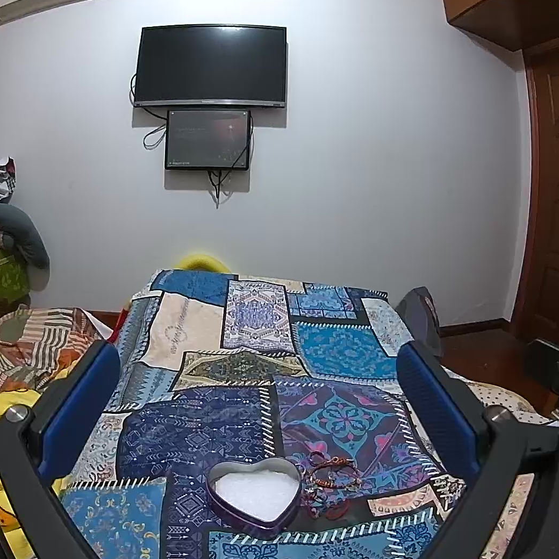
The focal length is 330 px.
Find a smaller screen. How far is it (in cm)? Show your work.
Pixel: (207, 140)
Endpoints: (166, 139), (249, 139)
Size in the image = 249 - 166 = 83 px
Actual size ≈ 38.9 cm
Distance from the camera = focal length * actual size / size in the image = 330 * 38.9 / 83 = 154.7 cm
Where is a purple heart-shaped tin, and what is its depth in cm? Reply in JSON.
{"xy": [256, 493], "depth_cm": 27.3}
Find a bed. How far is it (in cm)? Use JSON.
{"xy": [257, 387], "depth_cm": 47.9}
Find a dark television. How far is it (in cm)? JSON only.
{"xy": [210, 66], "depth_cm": 140.6}
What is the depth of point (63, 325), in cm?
97.6
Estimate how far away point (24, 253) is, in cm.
142.7
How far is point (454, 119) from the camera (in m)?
1.61
